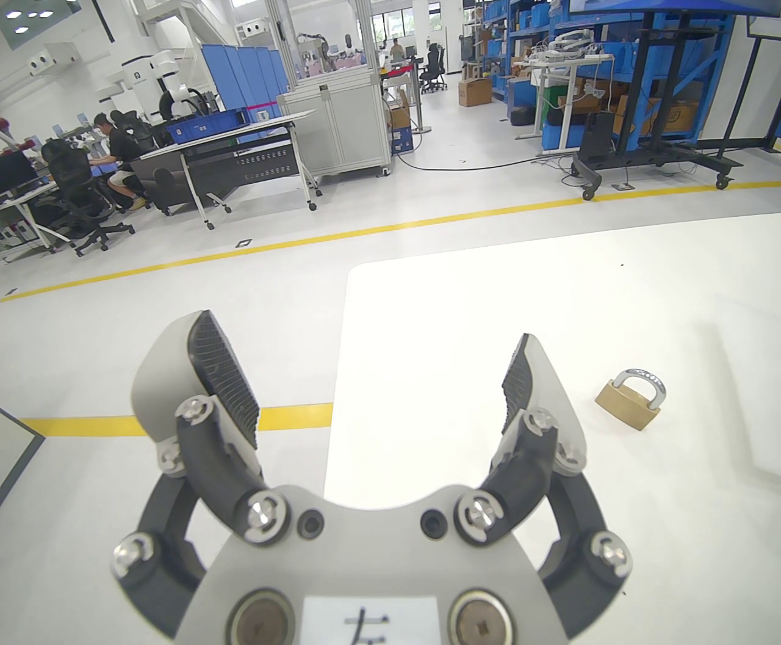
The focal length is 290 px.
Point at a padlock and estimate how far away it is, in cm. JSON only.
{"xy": [619, 399], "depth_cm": 25.9}
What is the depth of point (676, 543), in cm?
19.8
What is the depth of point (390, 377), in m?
0.35
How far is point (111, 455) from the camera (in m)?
1.19
